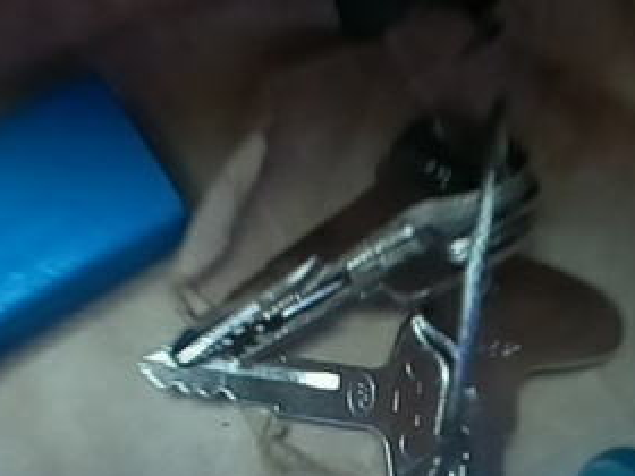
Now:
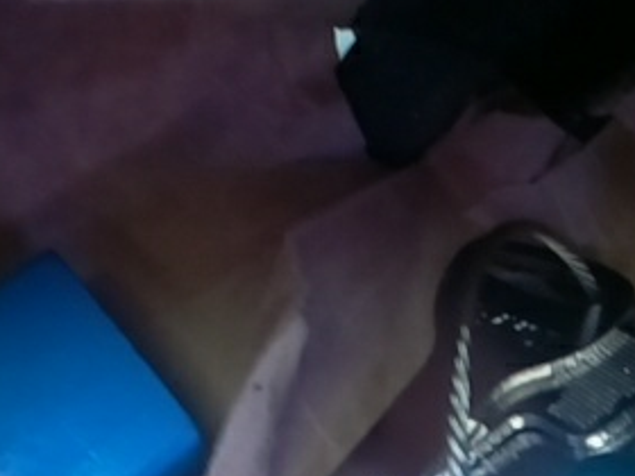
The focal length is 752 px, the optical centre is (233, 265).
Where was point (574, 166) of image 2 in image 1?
[485, 54]
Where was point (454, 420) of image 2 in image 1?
[371, 228]
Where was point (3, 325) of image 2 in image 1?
[57, 118]
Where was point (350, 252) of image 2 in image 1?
[313, 99]
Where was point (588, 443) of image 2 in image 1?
[452, 248]
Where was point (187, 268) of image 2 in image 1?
[192, 98]
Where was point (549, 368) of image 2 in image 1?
[440, 197]
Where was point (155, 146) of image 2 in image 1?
[179, 2]
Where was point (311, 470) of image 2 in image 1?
[261, 246]
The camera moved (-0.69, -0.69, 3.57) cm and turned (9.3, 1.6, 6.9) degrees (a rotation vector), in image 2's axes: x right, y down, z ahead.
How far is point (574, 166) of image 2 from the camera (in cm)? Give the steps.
Same point in image 1: (485, 54)
Lens distortion: small
Corrected for the turn = (485, 54) rotated by (-9.3, -1.6, -6.9) degrees = (435, 156)
Parallax in x = 435 - 574 = -139 px
Pixels from centre = 435 - 233 = 202 px
Depth = (focal length · move right - pixels from centre · move ahead) / parallax = (752 · (-0.69) - 202 · 3.57) / (-139) = (-518.88 - 721.14) / (-139) = -1240.02 / (-139) = 8.9 cm
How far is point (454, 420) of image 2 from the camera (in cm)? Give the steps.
Same point in image 1: (371, 228)
Lens distortion: small
Corrected for the turn = (371, 228) rotated by (-9.3, -1.6, -6.9) degrees = (352, 335)
Parallax in x = 352 - 454 = -102 px
Pixels from centre = 352 - 233 = 119 px
Depth = (focal length · move right - pixels from centre · move ahead) / parallax = (752 · (-0.69) - 119 · 3.57) / (-102) = (-518.88 - 424.83) / (-102) = -943.71 / (-102) = 9.3 cm
